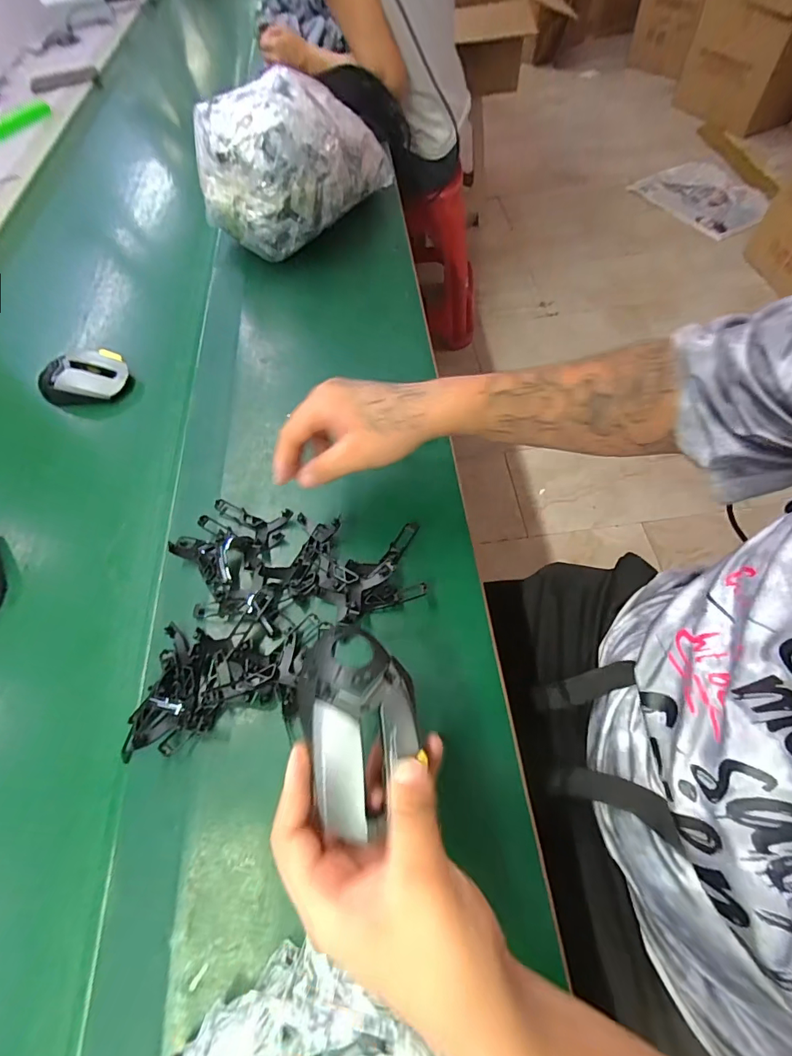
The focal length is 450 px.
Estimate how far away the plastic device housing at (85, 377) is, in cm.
54.8
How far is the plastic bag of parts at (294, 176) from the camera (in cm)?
65.4
